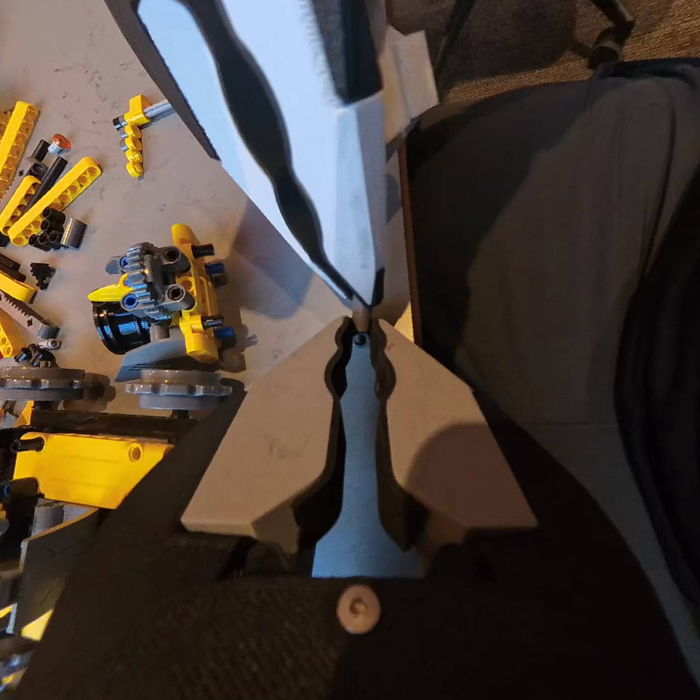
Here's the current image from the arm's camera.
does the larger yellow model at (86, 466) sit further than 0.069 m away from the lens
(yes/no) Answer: Yes.
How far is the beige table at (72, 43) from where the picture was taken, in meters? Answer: 0.248 m.
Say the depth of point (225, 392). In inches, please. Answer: 6.0 in.
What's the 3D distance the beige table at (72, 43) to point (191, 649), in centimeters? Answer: 35.2 cm.
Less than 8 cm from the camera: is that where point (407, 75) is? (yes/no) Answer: No.
